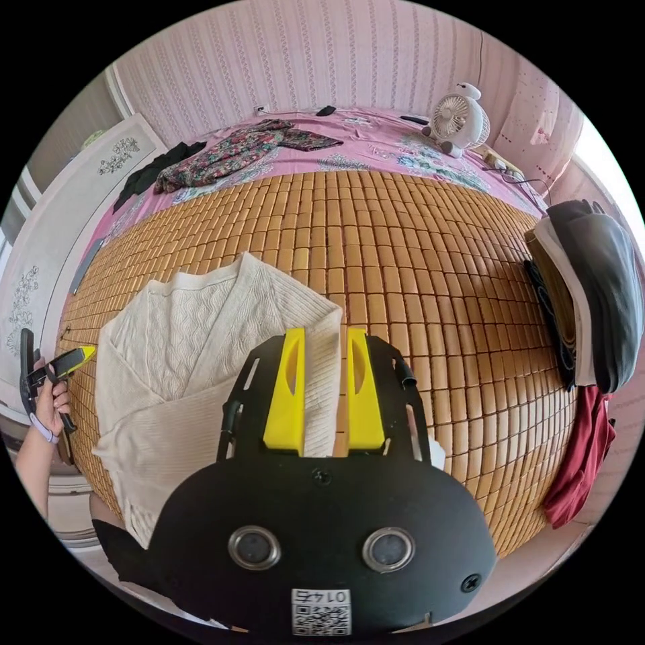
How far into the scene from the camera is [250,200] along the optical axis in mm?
331

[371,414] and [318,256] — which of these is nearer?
[371,414]

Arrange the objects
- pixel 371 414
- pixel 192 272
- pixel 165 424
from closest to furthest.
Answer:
pixel 371 414 → pixel 165 424 → pixel 192 272

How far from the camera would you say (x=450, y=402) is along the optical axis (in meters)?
0.18

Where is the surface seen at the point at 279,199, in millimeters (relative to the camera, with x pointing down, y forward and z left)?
(-255, 322, 83)

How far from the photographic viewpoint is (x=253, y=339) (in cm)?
22.8

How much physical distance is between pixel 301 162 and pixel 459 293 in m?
0.48

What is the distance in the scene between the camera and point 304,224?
28.9 centimetres

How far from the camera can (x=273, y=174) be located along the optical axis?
369mm

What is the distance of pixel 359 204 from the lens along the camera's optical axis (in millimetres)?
298

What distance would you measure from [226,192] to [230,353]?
40.6cm

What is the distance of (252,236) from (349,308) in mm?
209

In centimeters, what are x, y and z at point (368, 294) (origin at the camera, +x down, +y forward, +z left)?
(-4.2, 23.7, -6.2)

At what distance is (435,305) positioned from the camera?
0.22 meters

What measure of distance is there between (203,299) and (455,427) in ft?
1.26

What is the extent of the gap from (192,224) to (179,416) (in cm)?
39.3

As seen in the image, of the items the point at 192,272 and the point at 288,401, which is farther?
the point at 192,272

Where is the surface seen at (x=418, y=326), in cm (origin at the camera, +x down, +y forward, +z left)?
(0.0, 21.6, -12.1)

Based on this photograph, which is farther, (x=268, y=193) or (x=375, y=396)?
(x=268, y=193)

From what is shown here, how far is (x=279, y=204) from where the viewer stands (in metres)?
0.32

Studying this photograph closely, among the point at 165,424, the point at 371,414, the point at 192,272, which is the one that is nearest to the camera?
the point at 371,414

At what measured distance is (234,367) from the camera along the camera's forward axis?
21.9 cm

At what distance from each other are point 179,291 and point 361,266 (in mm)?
288
